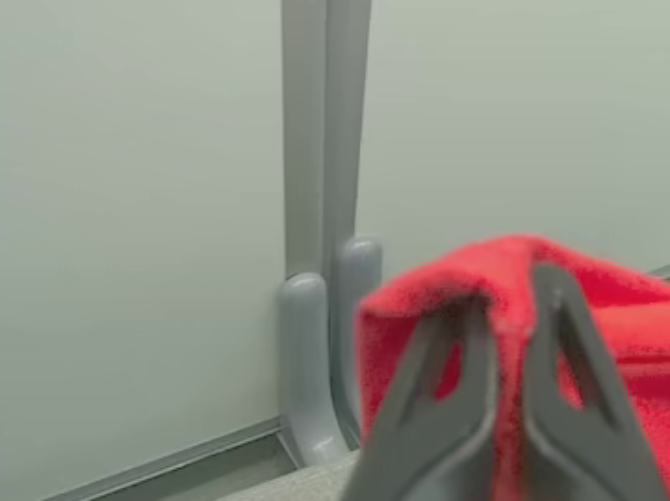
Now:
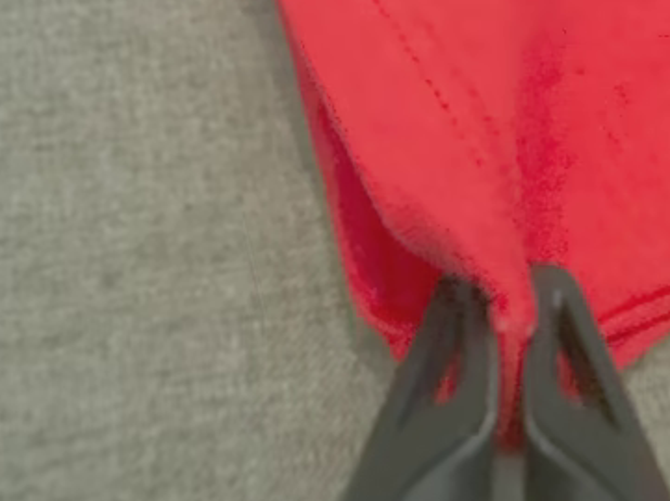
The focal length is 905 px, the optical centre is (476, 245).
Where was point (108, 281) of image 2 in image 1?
out of view
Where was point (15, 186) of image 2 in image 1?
out of view
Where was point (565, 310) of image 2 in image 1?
on the gripper
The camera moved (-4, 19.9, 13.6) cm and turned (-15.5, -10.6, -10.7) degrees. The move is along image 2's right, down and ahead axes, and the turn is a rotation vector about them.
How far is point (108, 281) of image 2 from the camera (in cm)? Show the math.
Match in image 1: out of view, so can't triangulate
Depth ≈ 10.3 cm
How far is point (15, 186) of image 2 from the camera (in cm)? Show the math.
Match in image 1: out of view, so can't triangulate
Depth ≈ 10.8 cm
